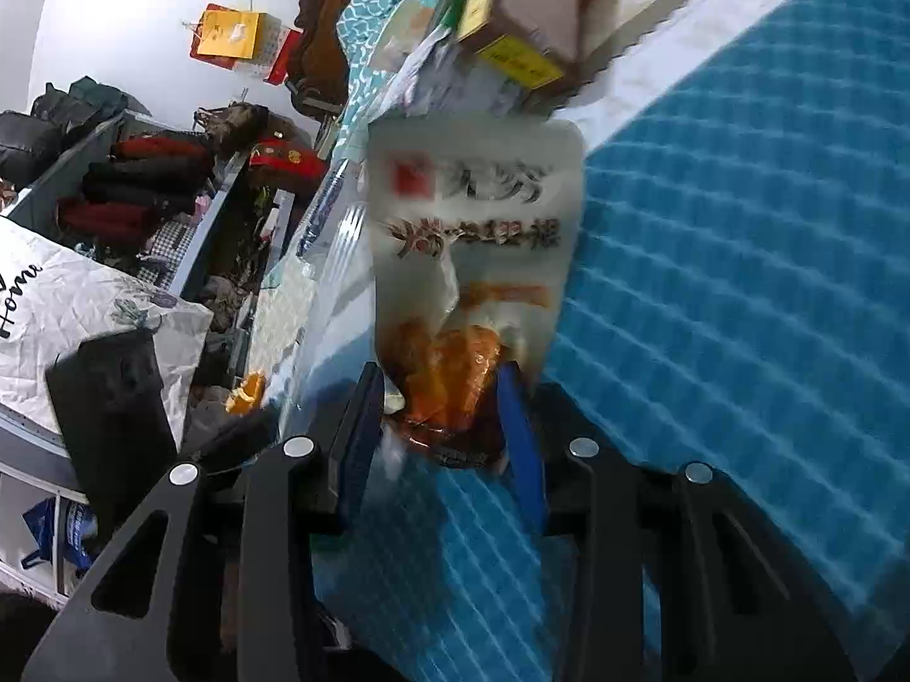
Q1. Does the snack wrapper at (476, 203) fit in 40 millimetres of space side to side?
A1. Nope.

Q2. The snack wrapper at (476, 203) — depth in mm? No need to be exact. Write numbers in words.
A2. One hundred sixteen millimetres.

